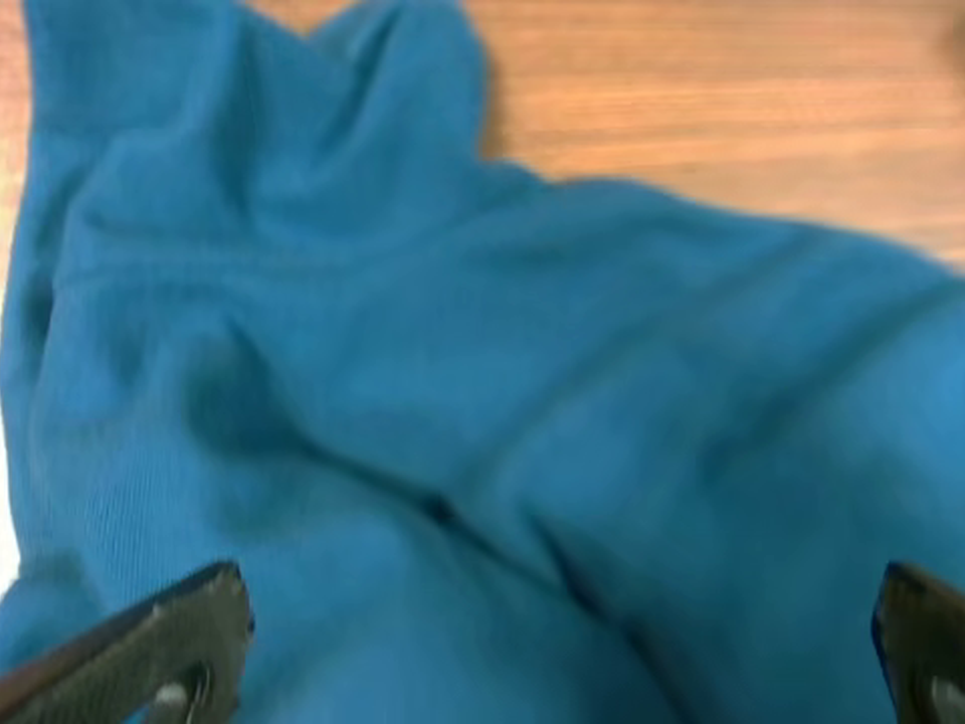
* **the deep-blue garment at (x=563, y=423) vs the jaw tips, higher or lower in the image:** higher
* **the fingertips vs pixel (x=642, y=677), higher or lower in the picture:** higher
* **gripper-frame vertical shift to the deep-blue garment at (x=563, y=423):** down: 2 in
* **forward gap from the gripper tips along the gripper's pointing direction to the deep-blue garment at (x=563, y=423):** 6 in
